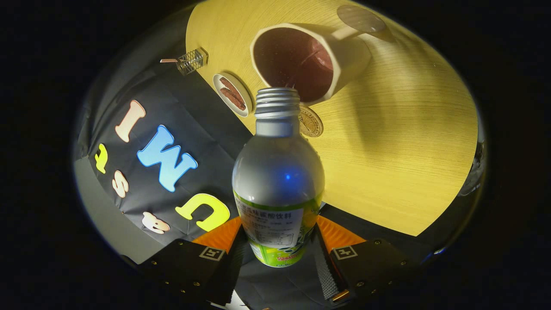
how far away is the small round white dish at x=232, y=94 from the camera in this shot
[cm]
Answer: Maybe 40 centimeters.
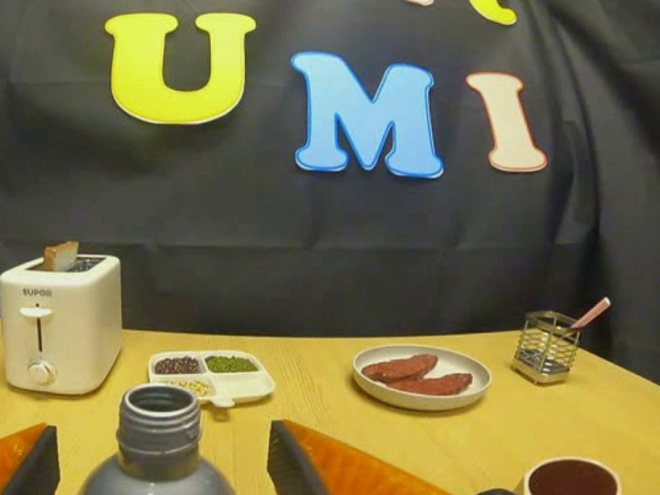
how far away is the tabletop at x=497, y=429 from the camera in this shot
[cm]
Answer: Maybe 41 centimeters.
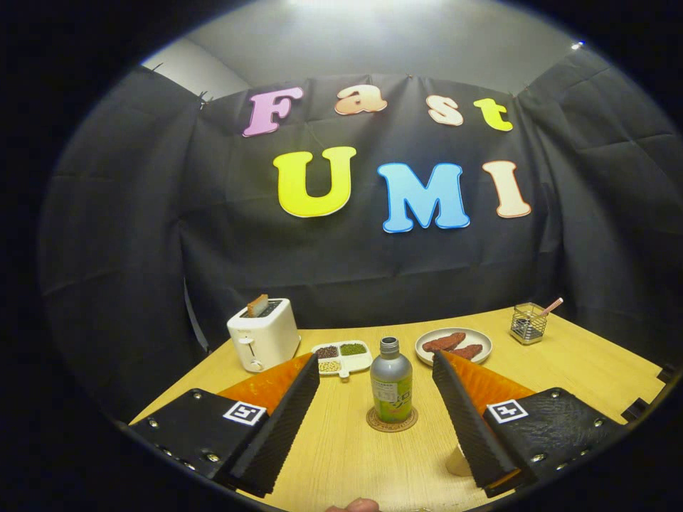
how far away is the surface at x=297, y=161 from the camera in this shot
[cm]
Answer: Maybe 78 centimeters.
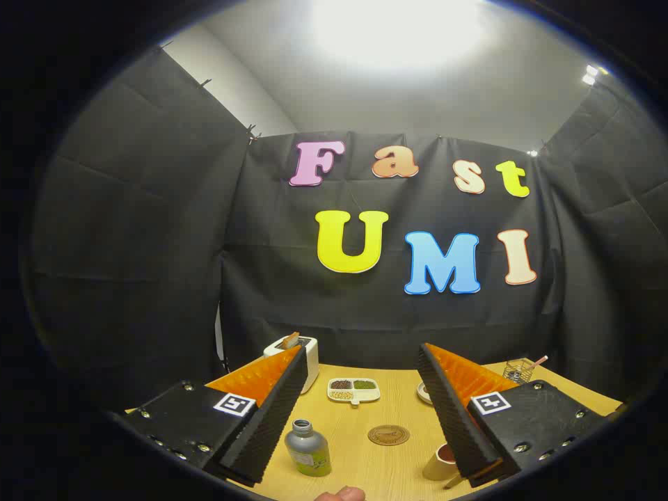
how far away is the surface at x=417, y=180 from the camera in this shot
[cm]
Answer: Maybe 94 centimeters.
